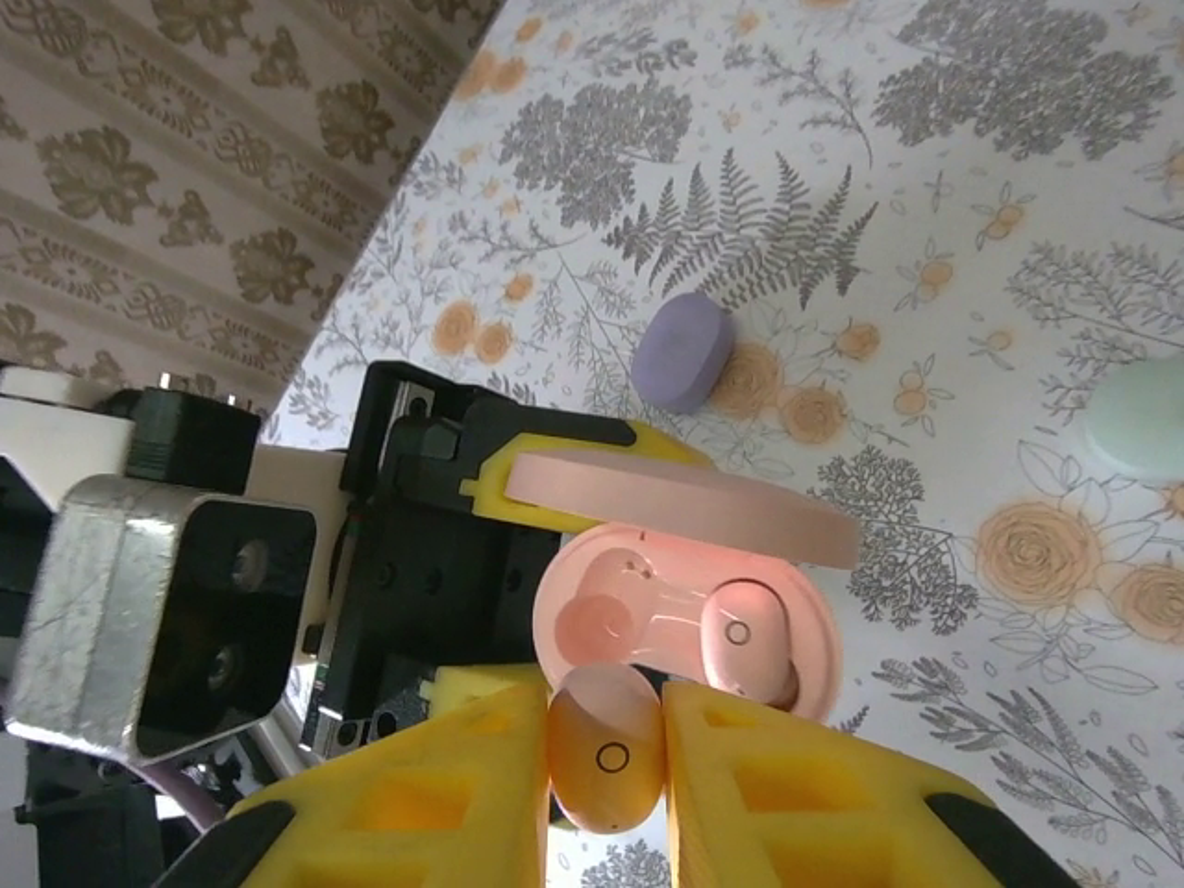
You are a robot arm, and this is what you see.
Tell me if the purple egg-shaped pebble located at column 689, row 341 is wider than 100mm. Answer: no
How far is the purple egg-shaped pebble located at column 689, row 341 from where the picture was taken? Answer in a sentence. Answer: In this image, the depth of the purple egg-shaped pebble located at column 689, row 341 is roughly 353mm.
